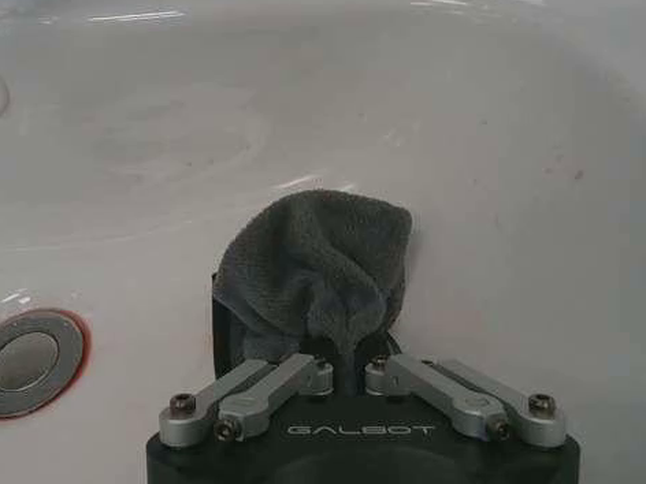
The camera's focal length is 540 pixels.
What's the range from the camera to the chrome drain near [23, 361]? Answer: 273 millimetres
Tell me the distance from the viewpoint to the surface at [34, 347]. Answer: 278 millimetres
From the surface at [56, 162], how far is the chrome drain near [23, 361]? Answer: 105 millimetres
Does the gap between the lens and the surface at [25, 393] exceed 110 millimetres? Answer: yes
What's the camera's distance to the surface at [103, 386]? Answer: 261 millimetres
